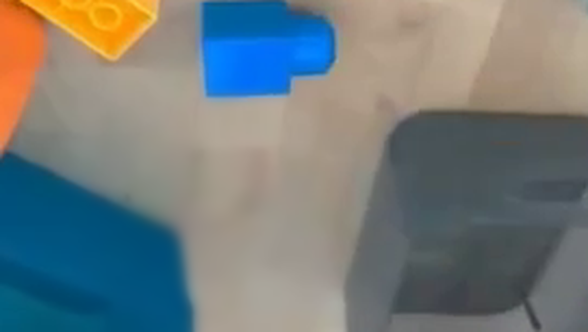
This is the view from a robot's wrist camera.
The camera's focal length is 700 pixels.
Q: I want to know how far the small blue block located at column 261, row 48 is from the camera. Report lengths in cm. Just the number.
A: 29.8
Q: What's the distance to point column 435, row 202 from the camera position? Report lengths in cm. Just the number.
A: 32.3
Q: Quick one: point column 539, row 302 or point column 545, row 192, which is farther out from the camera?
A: point column 539, row 302
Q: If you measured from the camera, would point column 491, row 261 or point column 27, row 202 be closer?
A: point column 27, row 202
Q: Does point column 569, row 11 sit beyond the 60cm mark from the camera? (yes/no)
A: No
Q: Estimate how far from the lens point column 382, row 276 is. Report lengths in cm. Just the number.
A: 37.3
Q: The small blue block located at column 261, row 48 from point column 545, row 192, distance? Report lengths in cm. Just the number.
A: 14.4
